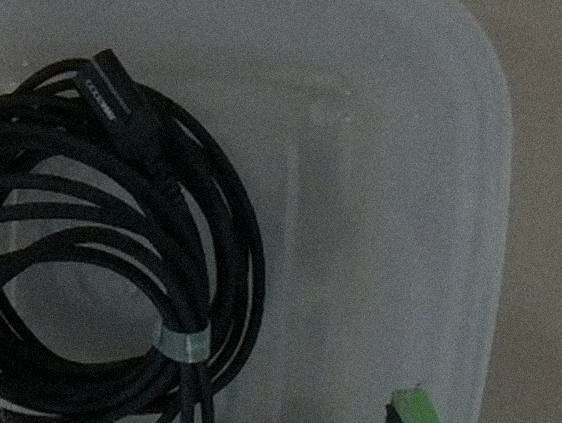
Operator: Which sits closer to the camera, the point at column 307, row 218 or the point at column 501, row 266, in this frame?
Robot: point at column 501, row 266
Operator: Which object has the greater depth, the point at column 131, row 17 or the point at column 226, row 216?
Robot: point at column 226, row 216
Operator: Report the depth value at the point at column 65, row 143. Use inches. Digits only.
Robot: 7.9
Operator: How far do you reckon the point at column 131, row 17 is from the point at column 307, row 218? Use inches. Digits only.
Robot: 4.1
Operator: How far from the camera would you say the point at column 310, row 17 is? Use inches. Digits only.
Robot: 6.6
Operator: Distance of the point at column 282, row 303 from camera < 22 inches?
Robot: yes
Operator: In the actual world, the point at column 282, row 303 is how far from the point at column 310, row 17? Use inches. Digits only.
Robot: 4.9
